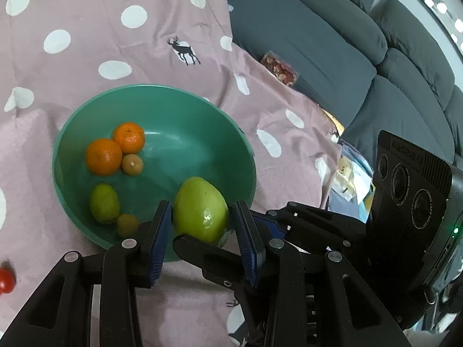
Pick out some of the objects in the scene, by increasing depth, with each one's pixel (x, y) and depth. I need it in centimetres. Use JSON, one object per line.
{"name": "small brown longan", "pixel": [127, 224], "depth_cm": 18.4}
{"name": "small brown longan", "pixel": [132, 165], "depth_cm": 22.6}
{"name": "green plastic basin", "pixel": [187, 136], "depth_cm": 28.6}

